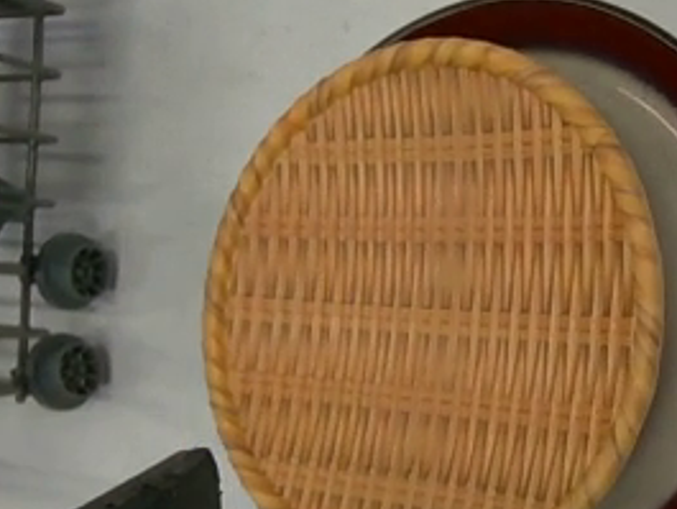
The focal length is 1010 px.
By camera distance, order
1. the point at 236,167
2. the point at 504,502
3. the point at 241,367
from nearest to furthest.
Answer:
the point at 504,502
the point at 241,367
the point at 236,167

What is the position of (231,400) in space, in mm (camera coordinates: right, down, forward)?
(-37, 52, 367)

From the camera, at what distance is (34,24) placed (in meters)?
0.49

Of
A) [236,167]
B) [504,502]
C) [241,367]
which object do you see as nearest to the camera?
[504,502]

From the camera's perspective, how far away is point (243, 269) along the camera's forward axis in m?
0.37

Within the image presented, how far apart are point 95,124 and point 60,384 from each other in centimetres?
12.8

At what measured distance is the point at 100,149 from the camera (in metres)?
0.51

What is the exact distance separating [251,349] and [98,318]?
0.16 meters

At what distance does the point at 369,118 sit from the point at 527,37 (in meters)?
0.06

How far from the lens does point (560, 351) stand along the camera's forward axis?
29.2cm

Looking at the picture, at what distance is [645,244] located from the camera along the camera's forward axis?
0.28 meters

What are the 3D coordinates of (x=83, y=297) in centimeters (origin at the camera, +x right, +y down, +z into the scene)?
(-11.4, 2.1, 48.6)

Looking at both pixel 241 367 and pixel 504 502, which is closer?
pixel 504 502

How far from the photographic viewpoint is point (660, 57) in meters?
0.30

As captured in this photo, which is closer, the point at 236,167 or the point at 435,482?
the point at 435,482

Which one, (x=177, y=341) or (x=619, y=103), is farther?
(x=177, y=341)

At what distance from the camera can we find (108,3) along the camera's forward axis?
1.699ft

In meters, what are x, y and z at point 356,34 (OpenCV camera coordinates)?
(0.009, -0.094, 0.442)

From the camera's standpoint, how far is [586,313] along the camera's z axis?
288 millimetres

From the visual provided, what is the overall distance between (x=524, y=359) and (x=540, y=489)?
0.04m

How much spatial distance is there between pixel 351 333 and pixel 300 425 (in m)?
0.04

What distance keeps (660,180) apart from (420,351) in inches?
3.70

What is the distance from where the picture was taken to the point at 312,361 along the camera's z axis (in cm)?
35.1
